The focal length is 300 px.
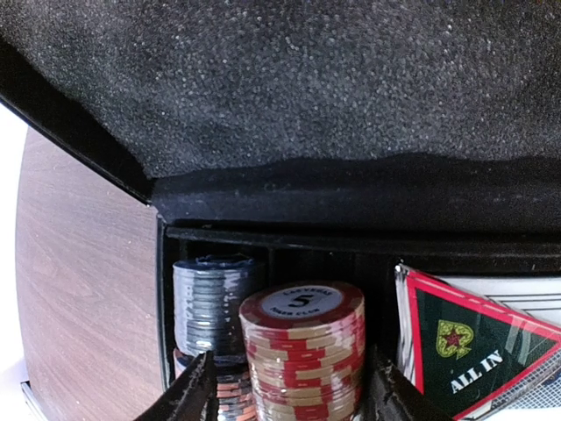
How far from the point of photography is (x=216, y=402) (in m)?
0.088

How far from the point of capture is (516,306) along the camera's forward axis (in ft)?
0.225

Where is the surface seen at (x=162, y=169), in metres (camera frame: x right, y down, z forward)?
(-0.046, -0.015, 0.105)

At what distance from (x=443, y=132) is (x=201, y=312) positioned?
0.096 metres

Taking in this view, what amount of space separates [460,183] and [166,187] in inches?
3.93

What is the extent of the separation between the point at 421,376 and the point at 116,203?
0.667ft

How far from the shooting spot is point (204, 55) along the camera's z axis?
58mm

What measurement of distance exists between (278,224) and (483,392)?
0.291 ft

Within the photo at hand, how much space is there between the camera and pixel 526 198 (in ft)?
0.206

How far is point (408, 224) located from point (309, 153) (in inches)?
1.38

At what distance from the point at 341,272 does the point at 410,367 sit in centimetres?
4.1

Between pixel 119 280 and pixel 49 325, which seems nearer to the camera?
pixel 119 280

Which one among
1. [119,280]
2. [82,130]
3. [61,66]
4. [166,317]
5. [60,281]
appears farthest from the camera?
[60,281]

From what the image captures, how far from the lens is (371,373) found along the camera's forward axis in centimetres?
8.2

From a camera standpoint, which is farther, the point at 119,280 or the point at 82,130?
the point at 119,280

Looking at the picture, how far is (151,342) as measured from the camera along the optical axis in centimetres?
16.7

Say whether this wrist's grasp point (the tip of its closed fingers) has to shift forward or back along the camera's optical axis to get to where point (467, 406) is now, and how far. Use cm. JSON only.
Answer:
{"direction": "back", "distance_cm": 2.3}

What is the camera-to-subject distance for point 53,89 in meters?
0.068

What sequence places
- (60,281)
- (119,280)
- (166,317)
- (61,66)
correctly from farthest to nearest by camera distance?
(60,281) > (119,280) > (166,317) > (61,66)

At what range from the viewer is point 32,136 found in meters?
0.287

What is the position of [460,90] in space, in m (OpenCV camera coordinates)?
(0.038, -0.026, 0.053)

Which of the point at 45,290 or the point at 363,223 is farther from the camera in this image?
the point at 45,290

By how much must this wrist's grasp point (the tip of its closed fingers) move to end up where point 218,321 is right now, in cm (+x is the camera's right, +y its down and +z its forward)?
(-2.5, -1.4, 0.7)

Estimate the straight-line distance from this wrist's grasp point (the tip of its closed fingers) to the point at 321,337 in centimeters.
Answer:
2.8

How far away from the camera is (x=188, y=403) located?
0.064 m

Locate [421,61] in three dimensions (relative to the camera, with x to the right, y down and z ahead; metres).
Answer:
(0.027, -0.029, 0.050)

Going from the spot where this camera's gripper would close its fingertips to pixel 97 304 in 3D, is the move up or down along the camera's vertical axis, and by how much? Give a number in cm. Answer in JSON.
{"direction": "down", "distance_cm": 2.1}
